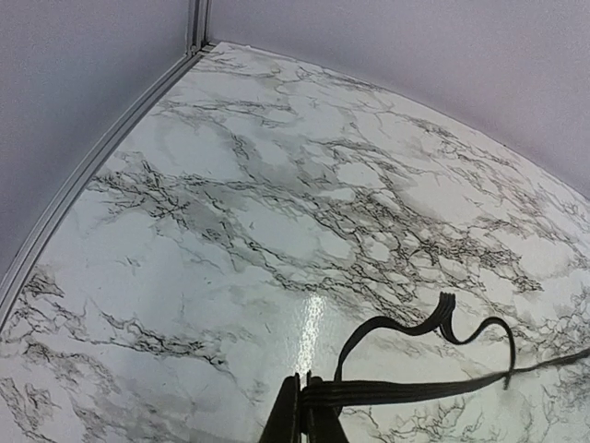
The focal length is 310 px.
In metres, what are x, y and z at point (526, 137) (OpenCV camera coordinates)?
(0.470, -0.186, 0.512)

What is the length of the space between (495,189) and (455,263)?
0.193 metres

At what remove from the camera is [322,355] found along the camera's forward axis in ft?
0.737

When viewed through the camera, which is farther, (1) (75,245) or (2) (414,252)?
(2) (414,252)

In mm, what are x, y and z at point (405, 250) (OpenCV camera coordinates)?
(105, 23, 301)

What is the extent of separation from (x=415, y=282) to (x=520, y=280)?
0.170 meters

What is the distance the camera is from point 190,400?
0.604 ft

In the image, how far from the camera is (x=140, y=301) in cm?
21.4

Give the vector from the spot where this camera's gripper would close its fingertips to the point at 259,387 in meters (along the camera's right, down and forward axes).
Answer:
(-0.030, 0.060, 0.108)

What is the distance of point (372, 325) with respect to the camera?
248mm

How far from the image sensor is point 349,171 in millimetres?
346

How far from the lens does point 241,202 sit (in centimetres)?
28.8

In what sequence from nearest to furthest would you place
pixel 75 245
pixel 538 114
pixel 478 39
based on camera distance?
pixel 75 245, pixel 478 39, pixel 538 114

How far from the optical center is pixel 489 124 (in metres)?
0.516

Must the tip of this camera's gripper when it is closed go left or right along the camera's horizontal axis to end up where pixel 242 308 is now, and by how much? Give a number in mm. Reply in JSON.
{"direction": "left", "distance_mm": 46}

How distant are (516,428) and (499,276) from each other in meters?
0.175

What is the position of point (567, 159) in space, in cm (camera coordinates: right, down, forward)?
(60.2, -15.5, 51.3)

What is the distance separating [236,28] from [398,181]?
40.3 cm

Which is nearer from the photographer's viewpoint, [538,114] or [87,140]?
[87,140]

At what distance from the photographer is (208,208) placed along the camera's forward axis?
0.276m

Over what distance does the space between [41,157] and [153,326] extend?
0.718 feet

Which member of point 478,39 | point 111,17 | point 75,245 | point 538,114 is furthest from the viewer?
point 538,114

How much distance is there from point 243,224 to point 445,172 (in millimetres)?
290

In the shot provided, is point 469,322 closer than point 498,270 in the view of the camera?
Yes

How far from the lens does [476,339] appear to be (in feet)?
0.855

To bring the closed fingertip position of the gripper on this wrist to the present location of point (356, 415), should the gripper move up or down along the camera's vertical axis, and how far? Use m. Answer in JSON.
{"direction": "down", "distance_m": 0.087}

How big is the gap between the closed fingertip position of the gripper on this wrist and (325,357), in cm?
14.1
